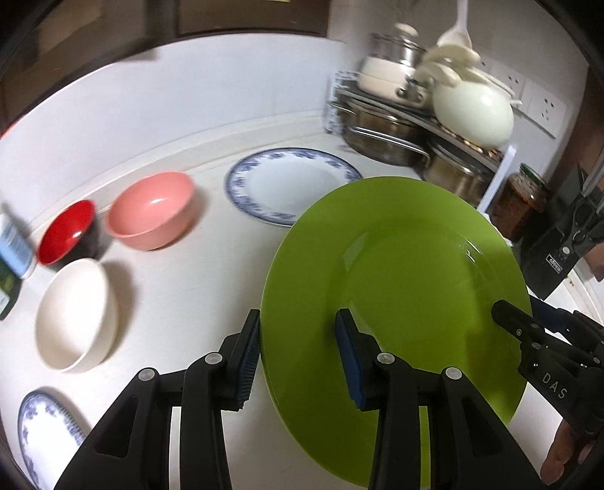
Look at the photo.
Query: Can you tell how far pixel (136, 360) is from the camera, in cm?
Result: Close to 16.2 centimetres.
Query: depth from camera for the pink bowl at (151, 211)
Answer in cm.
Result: Roughly 26.6 centimetres from the viewpoint.
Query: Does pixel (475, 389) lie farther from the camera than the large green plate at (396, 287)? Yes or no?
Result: no
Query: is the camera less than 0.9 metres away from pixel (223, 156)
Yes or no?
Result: yes
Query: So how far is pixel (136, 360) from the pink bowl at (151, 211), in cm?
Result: My estimate is 19.6 centimetres.
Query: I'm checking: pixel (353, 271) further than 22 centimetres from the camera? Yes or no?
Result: no
